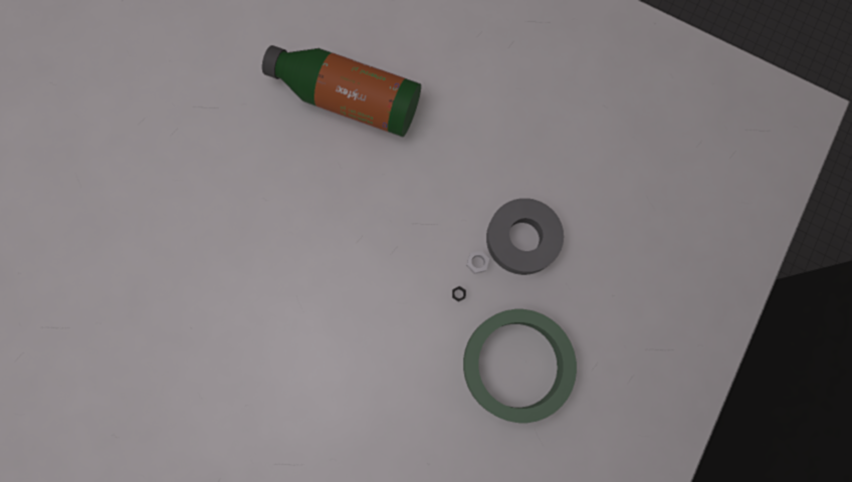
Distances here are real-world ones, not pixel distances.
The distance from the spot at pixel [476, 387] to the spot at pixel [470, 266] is 11.2cm.
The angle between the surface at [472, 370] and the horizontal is 0 degrees.
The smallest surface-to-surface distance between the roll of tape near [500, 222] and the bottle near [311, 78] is 11.7cm.
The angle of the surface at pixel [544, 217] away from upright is 90 degrees.
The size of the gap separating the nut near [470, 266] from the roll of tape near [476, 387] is 4.2cm.
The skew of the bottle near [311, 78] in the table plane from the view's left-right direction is 20 degrees.
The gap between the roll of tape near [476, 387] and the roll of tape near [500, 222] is 3.5cm.
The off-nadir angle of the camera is 12 degrees.
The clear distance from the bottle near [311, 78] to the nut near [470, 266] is 13.1cm.
